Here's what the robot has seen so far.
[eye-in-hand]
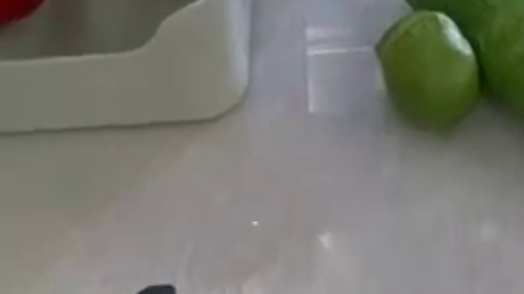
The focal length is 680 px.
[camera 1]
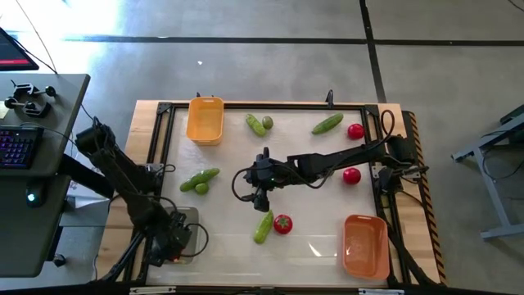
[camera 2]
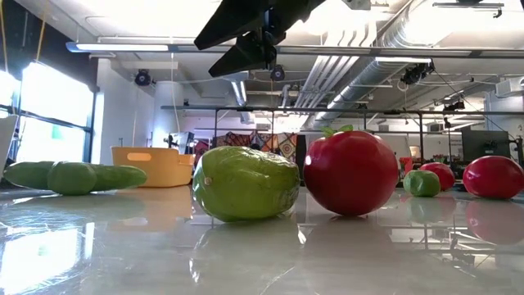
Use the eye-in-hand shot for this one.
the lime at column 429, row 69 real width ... 0.042 m
